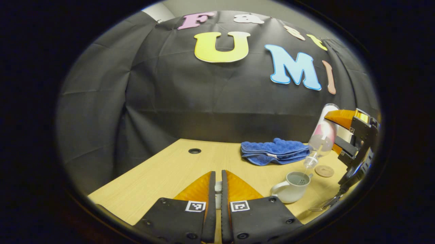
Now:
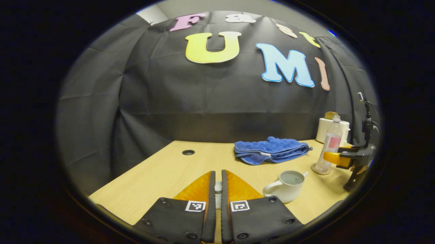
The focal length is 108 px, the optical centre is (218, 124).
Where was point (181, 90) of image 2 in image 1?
[189, 89]
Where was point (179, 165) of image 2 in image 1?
[185, 164]
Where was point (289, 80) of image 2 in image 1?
[297, 82]
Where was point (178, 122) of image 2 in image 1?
[185, 121]
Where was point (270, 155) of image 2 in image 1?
[276, 156]
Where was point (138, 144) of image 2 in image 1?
[144, 141]
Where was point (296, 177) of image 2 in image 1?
[301, 178]
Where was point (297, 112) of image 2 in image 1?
[303, 115]
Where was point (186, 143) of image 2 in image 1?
[192, 142]
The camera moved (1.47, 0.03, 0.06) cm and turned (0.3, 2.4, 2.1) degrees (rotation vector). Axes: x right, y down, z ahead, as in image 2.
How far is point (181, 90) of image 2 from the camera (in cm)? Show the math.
Same point in image 1: (189, 89)
Lens distortion: too large to triangulate
Estimated depth ~ 52.7 cm
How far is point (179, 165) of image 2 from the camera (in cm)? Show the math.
Same point in image 1: (185, 164)
Lens distortion: too large to triangulate
Estimated depth ~ 34.6 cm
